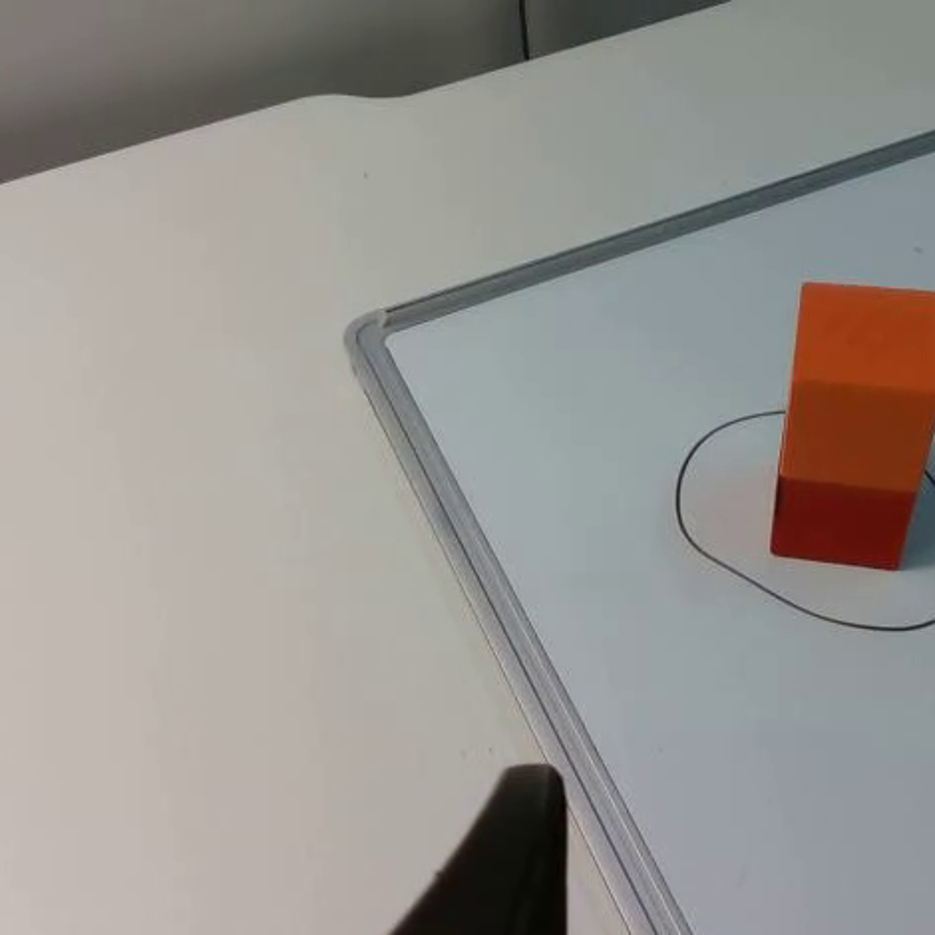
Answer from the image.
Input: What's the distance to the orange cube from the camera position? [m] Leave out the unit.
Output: 0.400
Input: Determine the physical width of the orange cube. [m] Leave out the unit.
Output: 0.048
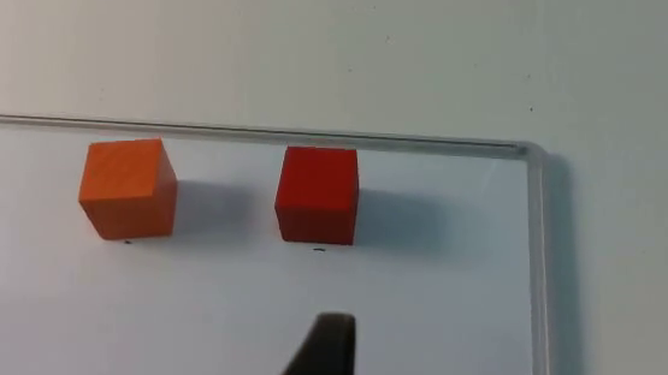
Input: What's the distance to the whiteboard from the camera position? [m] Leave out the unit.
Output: 0.479
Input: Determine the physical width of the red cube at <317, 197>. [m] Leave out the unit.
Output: 0.053
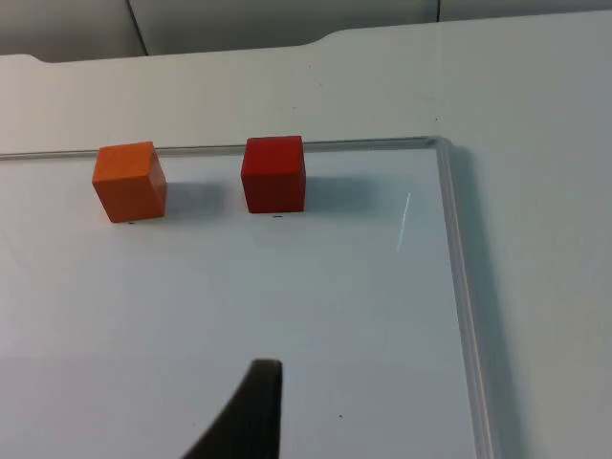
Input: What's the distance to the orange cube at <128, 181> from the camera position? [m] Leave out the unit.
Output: 0.500
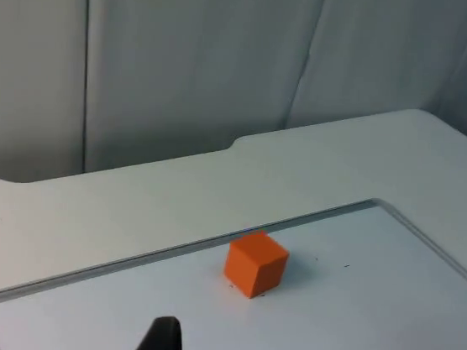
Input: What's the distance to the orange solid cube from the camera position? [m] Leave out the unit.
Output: 0.562
